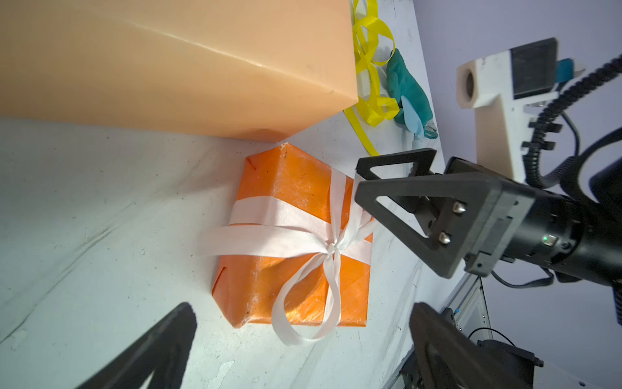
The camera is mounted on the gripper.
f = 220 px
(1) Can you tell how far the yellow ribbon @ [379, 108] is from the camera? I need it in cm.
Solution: approximately 39.0 cm
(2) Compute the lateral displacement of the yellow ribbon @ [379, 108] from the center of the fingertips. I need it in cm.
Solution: right: 13.1 cm
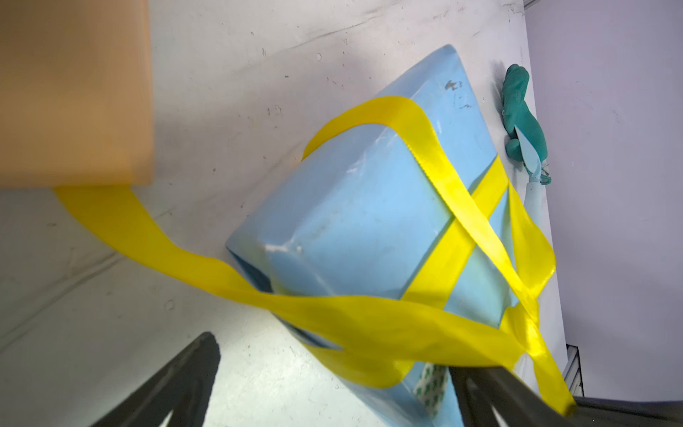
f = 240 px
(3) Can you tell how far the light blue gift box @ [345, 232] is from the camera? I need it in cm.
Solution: approximately 7.2 cm
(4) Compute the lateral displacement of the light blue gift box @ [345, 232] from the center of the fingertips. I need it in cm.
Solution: right: 0.3 cm
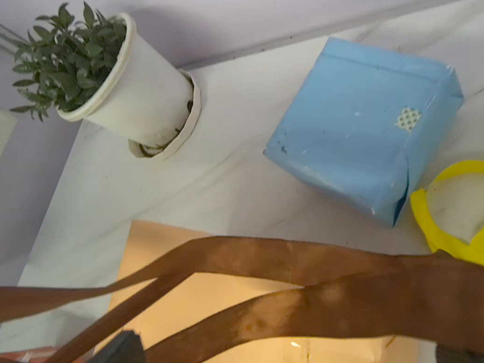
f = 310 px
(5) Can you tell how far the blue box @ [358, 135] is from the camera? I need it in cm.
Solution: approximately 27.5 cm
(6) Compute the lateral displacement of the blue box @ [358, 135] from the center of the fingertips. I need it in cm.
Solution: right: 6.1 cm
